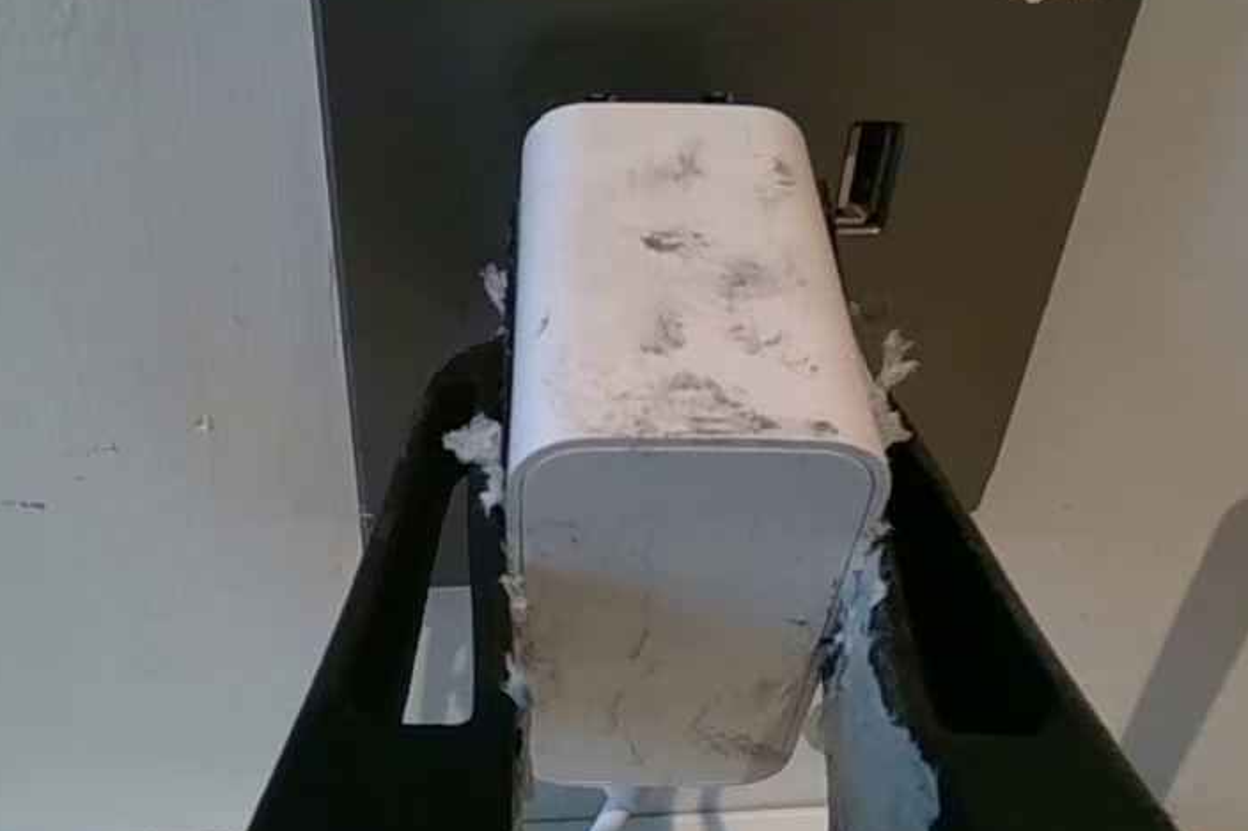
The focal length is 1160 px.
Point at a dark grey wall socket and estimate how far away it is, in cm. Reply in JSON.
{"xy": [920, 22], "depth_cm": 11.3}
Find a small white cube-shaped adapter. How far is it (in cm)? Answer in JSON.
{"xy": [692, 417], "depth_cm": 8.6}
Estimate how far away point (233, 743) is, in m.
0.183
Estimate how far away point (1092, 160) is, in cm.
12.3
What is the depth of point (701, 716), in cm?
10.9
